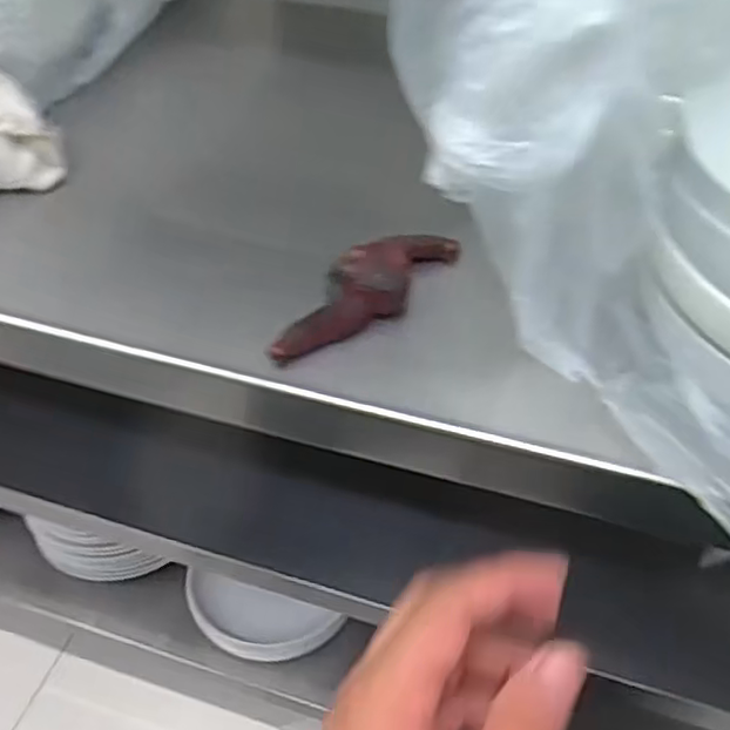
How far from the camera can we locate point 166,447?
75.3 centimetres

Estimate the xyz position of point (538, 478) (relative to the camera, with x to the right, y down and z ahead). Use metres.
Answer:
(0.168, 0.110, 0.721)

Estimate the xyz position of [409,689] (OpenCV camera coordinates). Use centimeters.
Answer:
(1.5, 11.1, 25.4)

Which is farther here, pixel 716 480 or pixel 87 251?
pixel 87 251

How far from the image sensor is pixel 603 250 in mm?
353

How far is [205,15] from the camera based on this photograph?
2.579 ft

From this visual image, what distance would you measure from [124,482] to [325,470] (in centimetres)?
20.5

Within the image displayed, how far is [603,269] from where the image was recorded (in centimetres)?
36.0

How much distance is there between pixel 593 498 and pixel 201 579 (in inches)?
20.62

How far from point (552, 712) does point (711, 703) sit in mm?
510

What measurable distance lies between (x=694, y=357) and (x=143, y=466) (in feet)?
1.845

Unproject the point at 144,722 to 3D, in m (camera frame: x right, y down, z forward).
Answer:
(-0.314, 0.510, 1.061)

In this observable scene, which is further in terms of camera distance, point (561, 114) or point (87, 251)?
point (87, 251)

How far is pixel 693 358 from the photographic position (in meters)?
0.352

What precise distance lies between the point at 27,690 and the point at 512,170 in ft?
3.871

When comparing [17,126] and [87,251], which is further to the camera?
[87,251]

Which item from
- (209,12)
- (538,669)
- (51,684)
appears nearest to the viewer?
(538,669)

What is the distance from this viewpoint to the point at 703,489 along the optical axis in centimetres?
32.4

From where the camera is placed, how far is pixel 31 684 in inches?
45.22

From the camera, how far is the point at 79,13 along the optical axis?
58.2 centimetres

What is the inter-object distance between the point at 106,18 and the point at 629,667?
2.423ft

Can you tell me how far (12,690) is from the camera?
1146 millimetres

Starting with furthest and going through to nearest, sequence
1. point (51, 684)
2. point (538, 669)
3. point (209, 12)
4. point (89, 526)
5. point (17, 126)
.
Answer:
point (51, 684)
point (89, 526)
point (209, 12)
point (17, 126)
point (538, 669)
